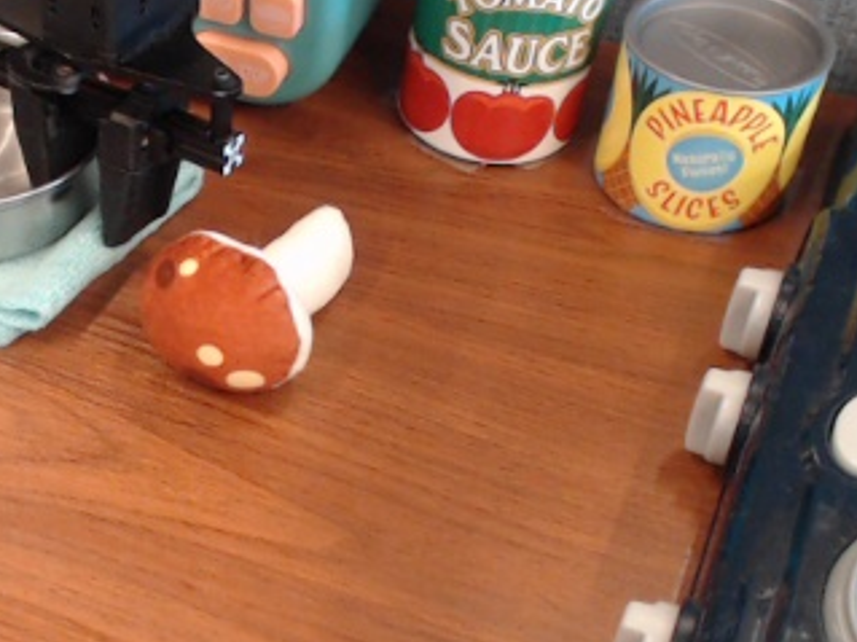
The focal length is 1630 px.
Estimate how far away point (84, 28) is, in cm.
48.0
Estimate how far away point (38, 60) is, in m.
0.508
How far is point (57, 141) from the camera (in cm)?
52.6
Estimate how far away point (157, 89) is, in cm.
49.1
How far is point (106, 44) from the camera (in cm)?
47.9
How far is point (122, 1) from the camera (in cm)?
47.3
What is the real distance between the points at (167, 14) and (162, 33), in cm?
0.7
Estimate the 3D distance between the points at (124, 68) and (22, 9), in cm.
4.6
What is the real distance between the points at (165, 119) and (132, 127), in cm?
1.1
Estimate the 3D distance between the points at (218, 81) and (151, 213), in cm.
6.5
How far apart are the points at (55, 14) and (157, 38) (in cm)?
3.1
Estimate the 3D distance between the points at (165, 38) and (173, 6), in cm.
1.2
